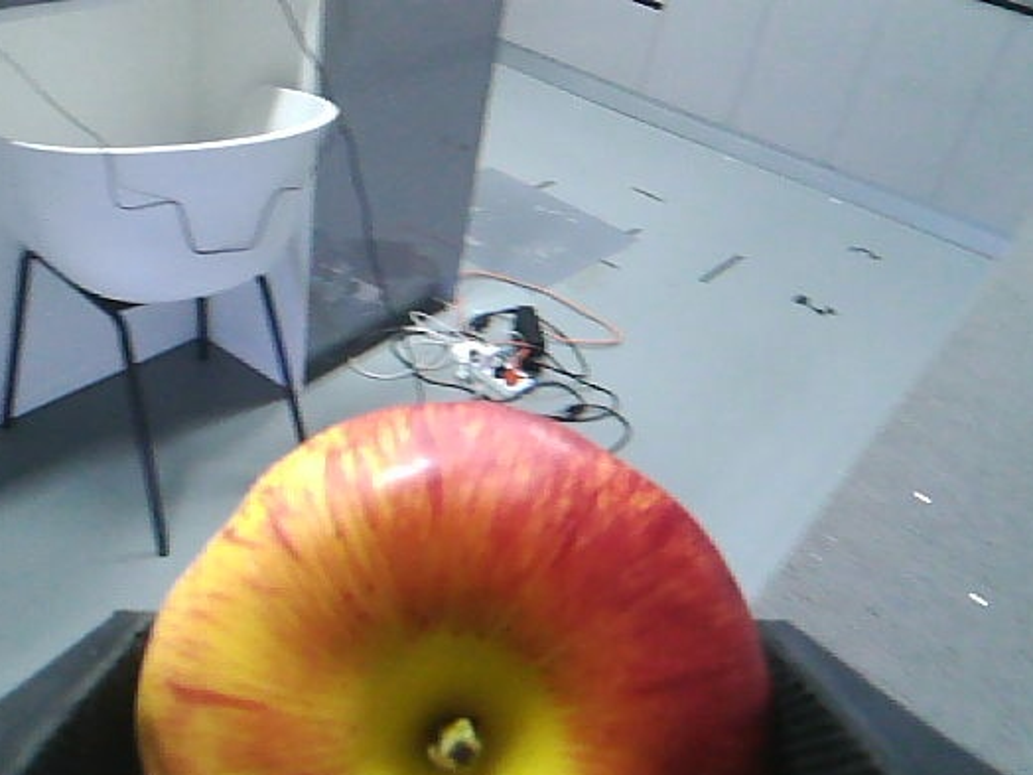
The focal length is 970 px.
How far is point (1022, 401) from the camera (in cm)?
103.9
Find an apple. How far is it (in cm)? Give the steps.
Pixel: (456, 689)
Opposite edges: (142, 674), (765, 674)
Span in the image = 765 - 142 = 623 px
True span: about 6.5 cm
Distance from the camera = focal length * true span / span in the image = 970 * 6.5 / 623 = 10.1 cm
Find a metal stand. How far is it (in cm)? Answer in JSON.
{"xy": [111, 306], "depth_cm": 165.3}
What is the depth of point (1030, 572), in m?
0.82
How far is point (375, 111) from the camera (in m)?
1.97
